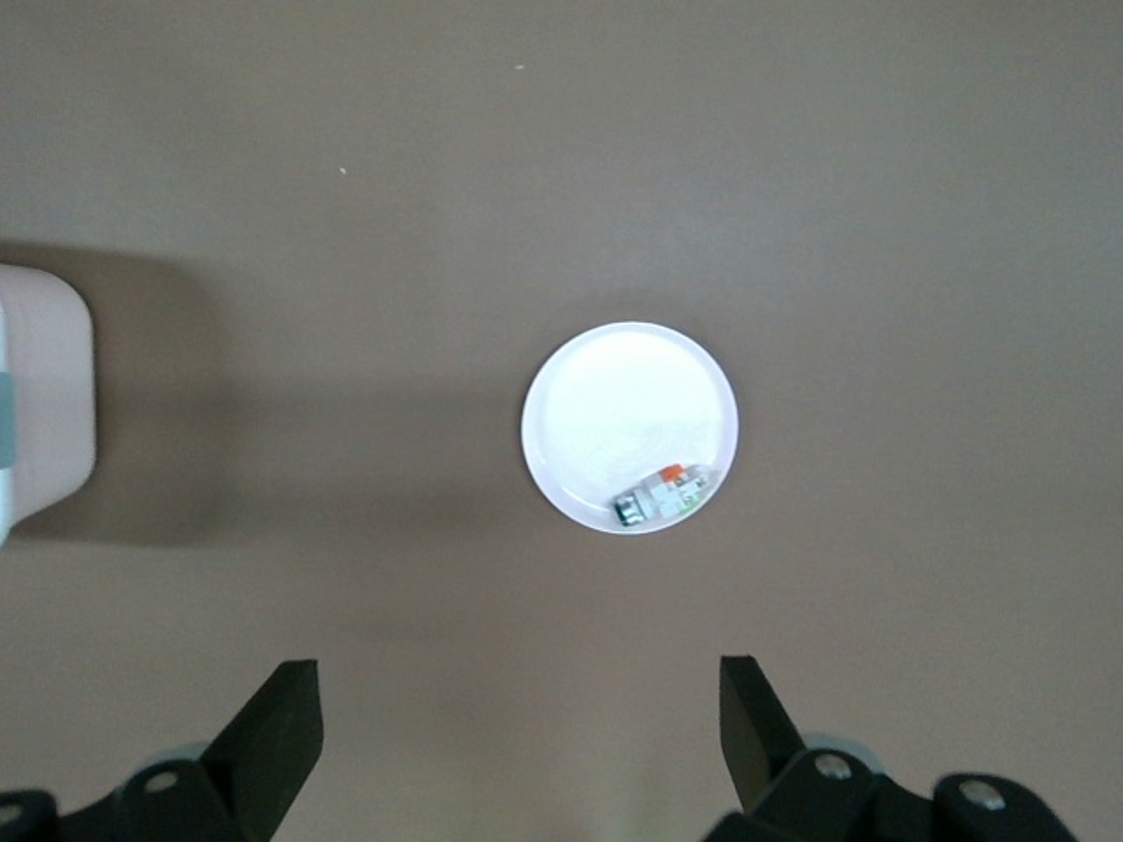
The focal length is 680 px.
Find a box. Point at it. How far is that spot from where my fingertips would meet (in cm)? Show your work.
Where the fingertips would meet: at (520, 671), depth: about 16.4 cm
Box: at (39, 404), depth: about 49.3 cm
Forward = object depth - fingertip depth = 49.3 - 16.4 = 32.9 cm
Right of the fingertips: about -37.5 cm
Down from the fingertips: about -7.4 cm
Distance = sqrt(forward^2 + right^2 + down^2) = sqrt(32.9^2 + (-37.5)^2 + (-7.4)^2) = 50.4 cm
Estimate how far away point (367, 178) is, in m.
0.560
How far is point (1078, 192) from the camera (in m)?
0.568
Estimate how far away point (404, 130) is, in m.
0.554
